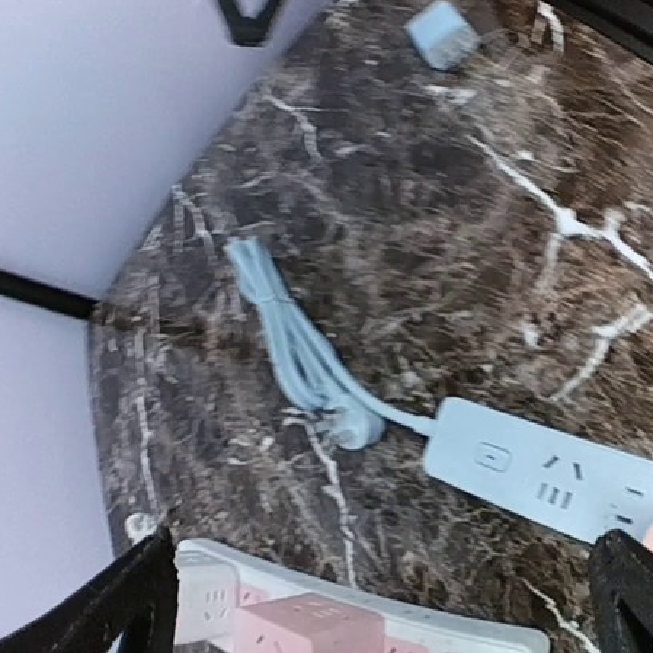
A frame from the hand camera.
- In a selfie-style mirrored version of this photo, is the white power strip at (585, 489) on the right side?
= no
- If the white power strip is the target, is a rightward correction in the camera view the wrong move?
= no
